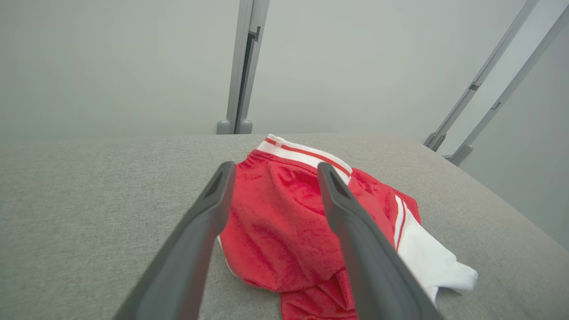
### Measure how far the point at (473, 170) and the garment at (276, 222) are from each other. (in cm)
Approx. 136.0 cm.

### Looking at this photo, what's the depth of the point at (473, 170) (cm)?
Approx. 109.4 cm.

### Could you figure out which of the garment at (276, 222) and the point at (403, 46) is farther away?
The point at (403, 46).

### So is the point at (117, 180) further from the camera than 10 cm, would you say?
Yes.

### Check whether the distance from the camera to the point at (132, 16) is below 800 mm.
Yes.

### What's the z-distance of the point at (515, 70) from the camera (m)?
Approx. 0.906 m.

